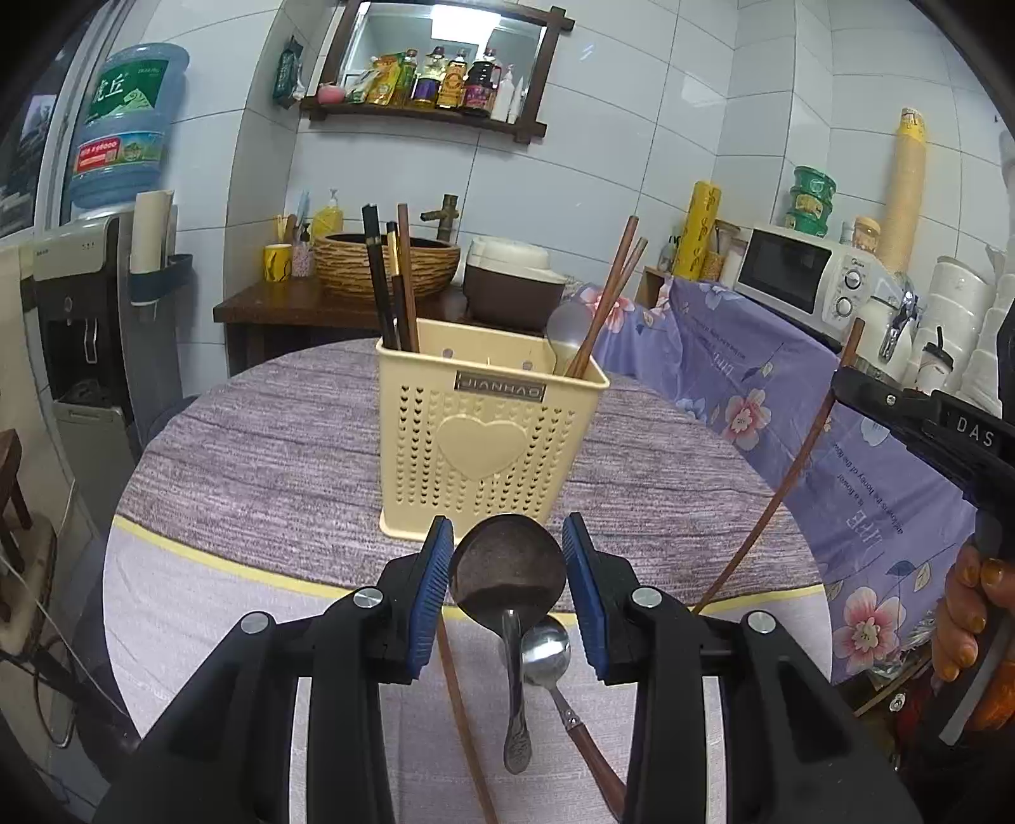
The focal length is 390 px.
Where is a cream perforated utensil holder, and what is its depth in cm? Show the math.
Position in the image: (491, 437)
Endpoints: (380, 431), (587, 426)
Apparent size = sqrt((587 - 380)^2 + (431 - 426)^2) = 207 px
True size: about 13.2 cm
Distance from the camera = focal length * true size / apparent size = 390 * 13.2 / 207 = 24.9 cm
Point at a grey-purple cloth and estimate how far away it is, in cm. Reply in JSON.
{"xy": [266, 457], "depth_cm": 32.4}
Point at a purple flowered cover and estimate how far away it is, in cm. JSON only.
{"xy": [793, 393], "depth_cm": 68.1}
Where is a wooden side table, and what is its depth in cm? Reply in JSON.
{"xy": [279, 311], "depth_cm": 72.3}
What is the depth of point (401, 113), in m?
0.84
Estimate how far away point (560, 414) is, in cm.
23.9
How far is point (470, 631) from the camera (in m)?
0.23
